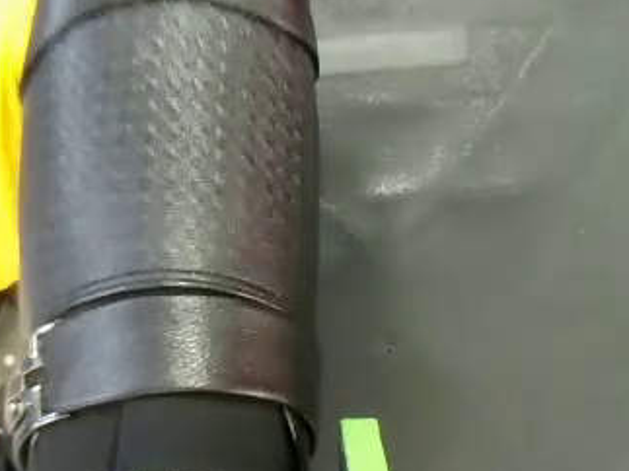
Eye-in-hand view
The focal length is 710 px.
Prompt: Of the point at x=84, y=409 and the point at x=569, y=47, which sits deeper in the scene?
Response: The point at x=569, y=47 is further.

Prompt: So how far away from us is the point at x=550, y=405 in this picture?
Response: Roughly 9.3 in from the viewpoint.

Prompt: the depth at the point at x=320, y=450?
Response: The point at x=320, y=450 sits about 9.5 in away.

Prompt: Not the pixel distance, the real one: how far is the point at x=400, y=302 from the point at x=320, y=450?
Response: 2.4 in

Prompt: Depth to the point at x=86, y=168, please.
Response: The point at x=86, y=168 sits about 6.2 in away.

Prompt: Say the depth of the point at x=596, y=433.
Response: Close to 9.4 in.

